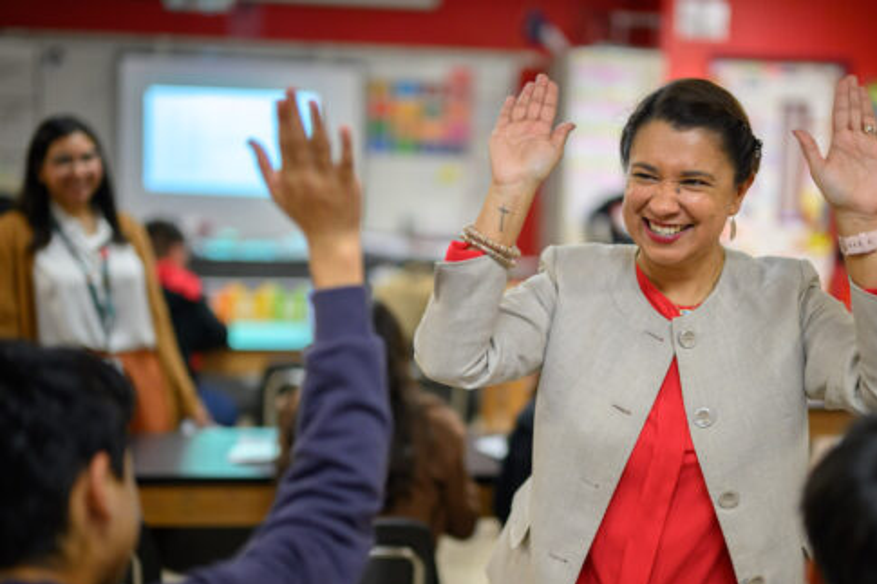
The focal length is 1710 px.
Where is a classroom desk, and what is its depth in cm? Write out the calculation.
Location: (225, 481)
Endpoints: (138, 481), (496, 463)
Size in the image = √((496 - 138)² + (481 - 463)²) = 358 px
Actual size ≈ 65.2 cm
Depth = focal length × actual size / size in the image = 1710 × 65.2 / 358 = 311.4 cm
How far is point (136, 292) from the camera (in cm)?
354.1
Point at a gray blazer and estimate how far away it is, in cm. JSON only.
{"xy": [724, 414], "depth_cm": 217.9}
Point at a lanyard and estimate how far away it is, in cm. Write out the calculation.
Location: (89, 279)
Endpoints: (58, 225), (107, 342)
Size in the image = √((107 - 58)² + (342 - 225)²) = 127 px
Actual size ≈ 26.0 cm
Depth = focal length × actual size / size in the image = 1710 × 26.0 / 127 = 350.1 cm
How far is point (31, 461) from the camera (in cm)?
168.9
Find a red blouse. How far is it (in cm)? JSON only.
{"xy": [660, 523], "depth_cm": 217.5}
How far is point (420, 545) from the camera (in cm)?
272.4
